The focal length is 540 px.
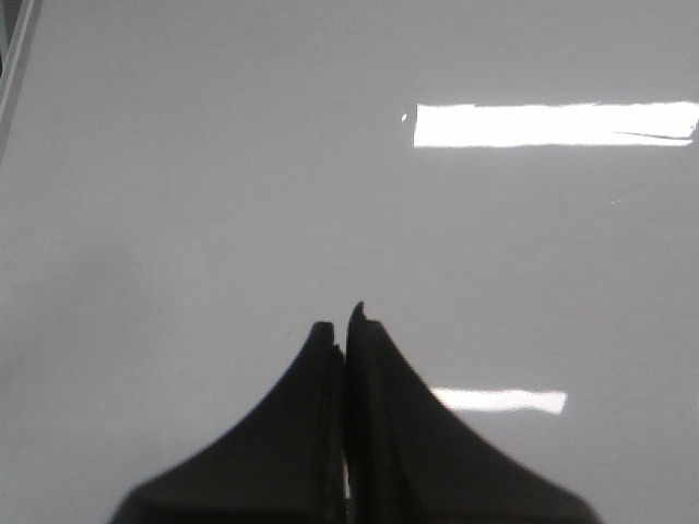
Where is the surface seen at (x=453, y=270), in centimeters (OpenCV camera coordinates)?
(9.0, 2.6, 46.7)

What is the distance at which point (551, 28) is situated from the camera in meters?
0.54

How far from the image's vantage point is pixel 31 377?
44.9 cm

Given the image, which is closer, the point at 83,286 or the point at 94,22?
the point at 83,286

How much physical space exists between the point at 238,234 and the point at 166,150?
112mm

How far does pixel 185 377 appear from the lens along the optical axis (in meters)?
0.45

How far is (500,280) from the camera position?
1.522ft

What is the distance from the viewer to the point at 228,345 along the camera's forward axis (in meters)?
0.45

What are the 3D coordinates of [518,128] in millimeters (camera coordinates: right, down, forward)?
(156, -104, 503)

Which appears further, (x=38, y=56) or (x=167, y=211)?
(x=38, y=56)

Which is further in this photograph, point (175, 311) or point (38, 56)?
point (38, 56)

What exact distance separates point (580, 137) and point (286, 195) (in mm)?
274

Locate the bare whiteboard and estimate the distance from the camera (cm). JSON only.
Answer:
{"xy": [218, 165], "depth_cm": 50.4}

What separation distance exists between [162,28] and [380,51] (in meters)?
0.22

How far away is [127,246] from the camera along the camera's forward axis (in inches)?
19.01

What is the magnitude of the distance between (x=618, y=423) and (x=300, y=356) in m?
0.42

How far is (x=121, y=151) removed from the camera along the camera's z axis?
1.678 feet

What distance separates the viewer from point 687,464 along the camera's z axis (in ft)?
1.39
